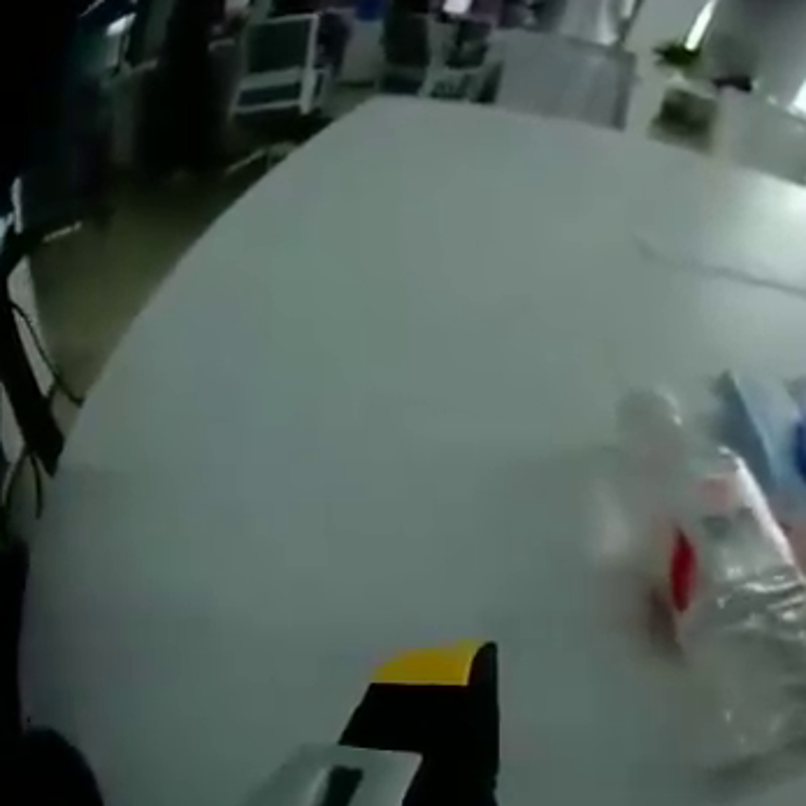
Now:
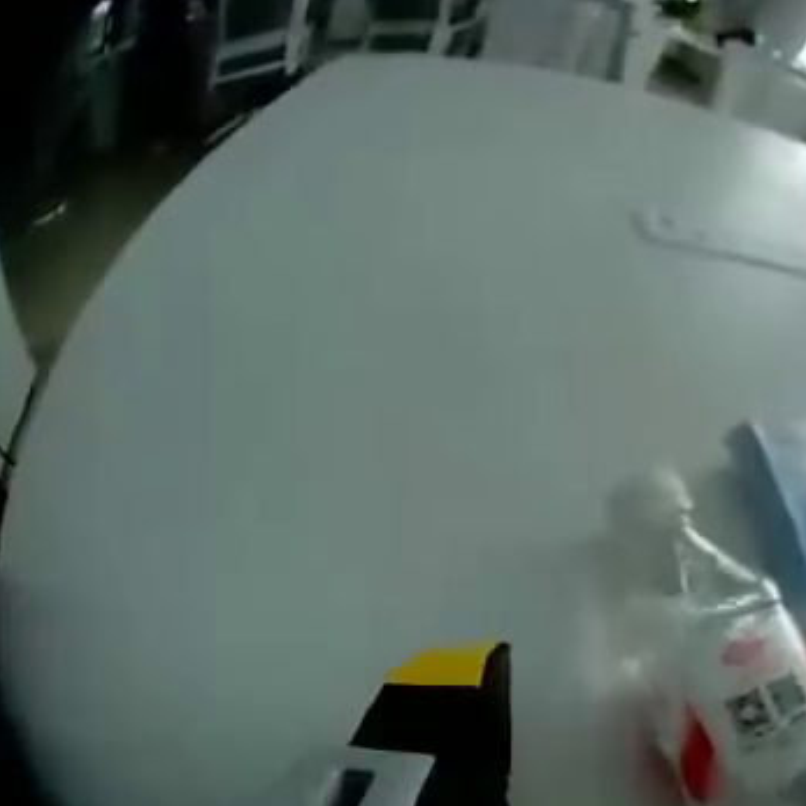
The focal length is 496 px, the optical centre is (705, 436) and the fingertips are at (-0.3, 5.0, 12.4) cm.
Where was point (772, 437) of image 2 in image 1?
[747, 389]
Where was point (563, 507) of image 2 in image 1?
[563, 439]
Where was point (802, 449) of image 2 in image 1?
[773, 402]
